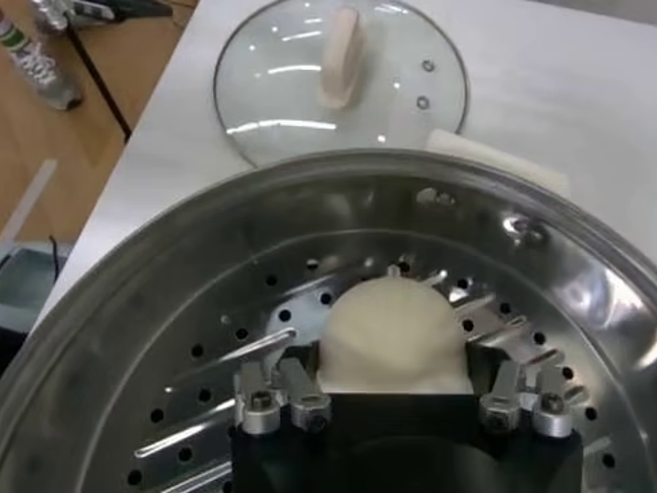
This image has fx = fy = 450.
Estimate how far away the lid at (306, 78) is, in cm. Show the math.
Real span ≈ 28.4 cm
Edge pixels: (214, 89), (461, 61)
Span in the image = √((461 - 214)² + (89 - 61)²) = 249 px
Depth = focal length × real span / span in the image = 450 × 28.4 / 249 = 51.3 cm
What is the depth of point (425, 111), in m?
0.489
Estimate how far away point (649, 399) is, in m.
0.209
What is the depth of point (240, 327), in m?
0.242
